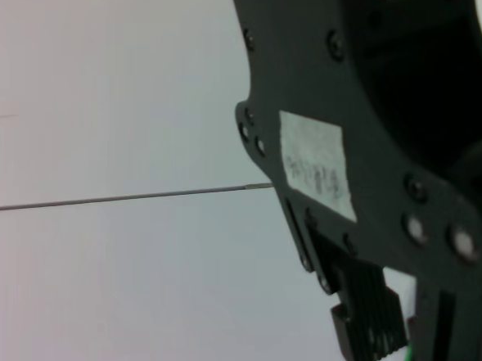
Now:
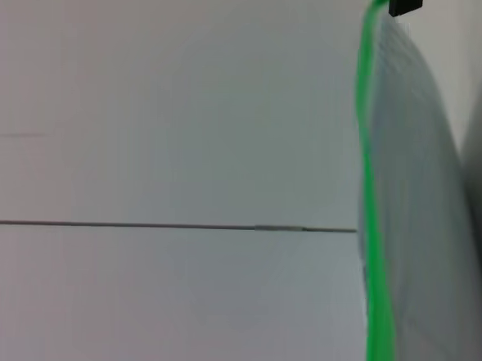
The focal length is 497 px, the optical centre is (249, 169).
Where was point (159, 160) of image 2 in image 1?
[138, 128]
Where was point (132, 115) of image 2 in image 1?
[104, 84]
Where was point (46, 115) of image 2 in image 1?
[14, 94]
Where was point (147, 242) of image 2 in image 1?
[137, 215]
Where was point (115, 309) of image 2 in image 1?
[113, 285]
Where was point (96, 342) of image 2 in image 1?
[97, 320]
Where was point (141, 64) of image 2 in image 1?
[108, 29]
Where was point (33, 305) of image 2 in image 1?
[28, 291]
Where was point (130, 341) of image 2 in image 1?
[132, 316]
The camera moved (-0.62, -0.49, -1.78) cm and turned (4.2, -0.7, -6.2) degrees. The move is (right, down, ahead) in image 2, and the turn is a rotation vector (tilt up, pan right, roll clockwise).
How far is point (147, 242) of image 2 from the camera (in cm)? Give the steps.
Match in image 1: (137, 215)
Lens distortion: small
Corrected for the turn = (137, 215) rotated by (-4.2, 0.7, 6.2) degrees = (136, 240)
Parallax in x = 136 - 147 = -11 px
Pixels from centre = 136 - 249 = -113 px
Depth = (focal length * move right - pixels from centre * move ahead) / parallax = (497 * (-0.62) - (-113) * (-1.78)) / (-11) = (-308.14 - 201.14) / (-11) = -509.28 / (-11) = 46.3 cm
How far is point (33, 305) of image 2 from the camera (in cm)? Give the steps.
Match in image 1: (28, 291)
Lens distortion: small
Corrected for the turn = (28, 291) rotated by (-4.2, 0.7, 6.2) degrees = (17, 305)
Parallax in x = 17 - 33 = -16 px
Pixels from centre = 17 - 249 = -232 px
Depth = (focal length * move right - pixels from centre * move ahead) / parallax = (497 * (-0.62) - (-232) * (-1.78)) / (-16) = (-308.14 - 412.96) / (-16) = -721.1 / (-16) = 45.1 cm
